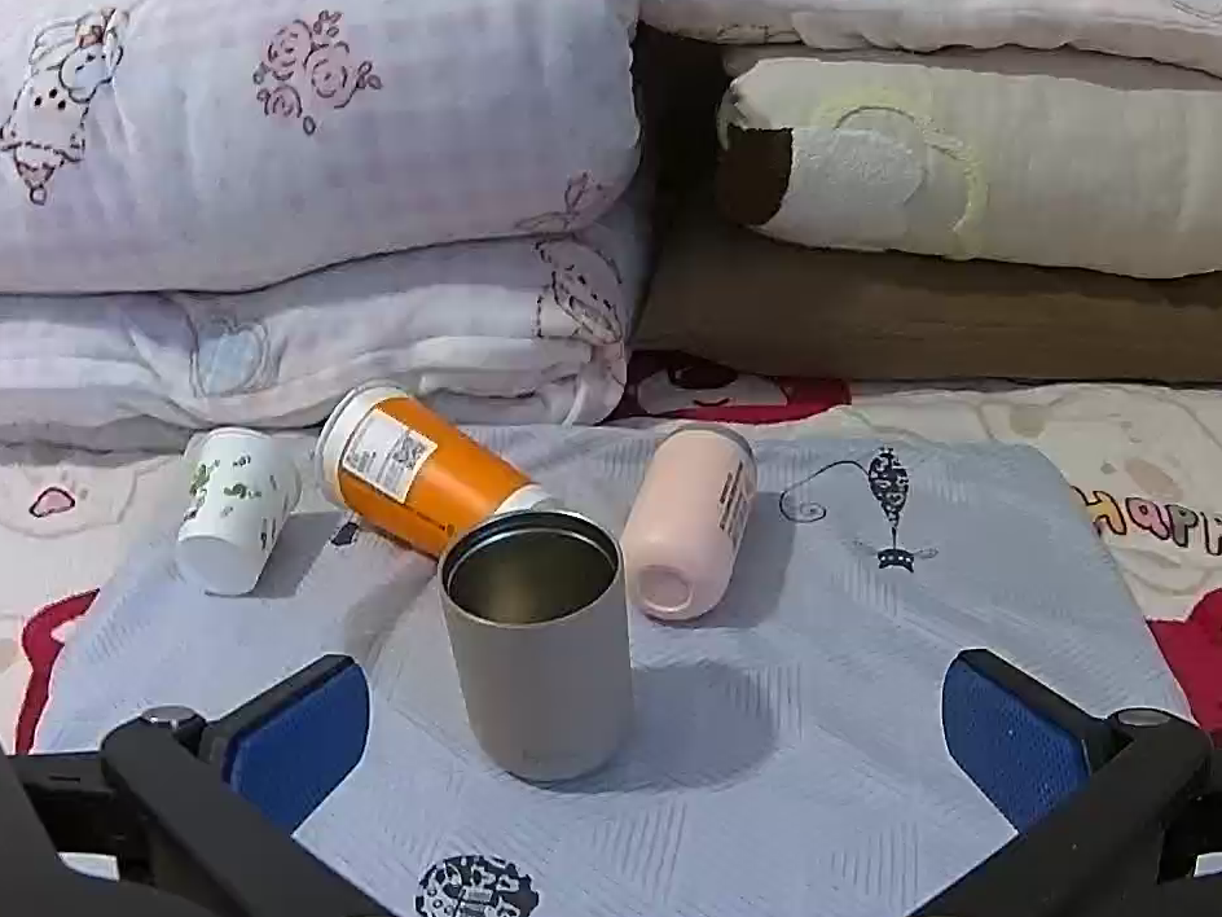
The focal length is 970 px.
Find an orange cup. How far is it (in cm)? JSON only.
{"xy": [430, 485], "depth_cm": 50.8}
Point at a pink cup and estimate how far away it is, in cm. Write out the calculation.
Position in the image: (689, 536)
Edge pixels: (632, 507), (741, 541)
Span in the image = √((741 - 632)² + (541 - 507)²) = 114 px
Real span ≈ 5.9 cm
Depth = focal length × real span / span in the image = 970 × 5.9 / 114 = 50.2 cm
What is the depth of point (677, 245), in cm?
74.3
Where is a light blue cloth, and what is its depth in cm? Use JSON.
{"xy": [786, 715], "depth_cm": 44.4}
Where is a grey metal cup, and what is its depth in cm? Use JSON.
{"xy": [543, 650], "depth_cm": 36.2}
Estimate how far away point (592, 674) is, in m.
0.376
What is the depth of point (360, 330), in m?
0.614
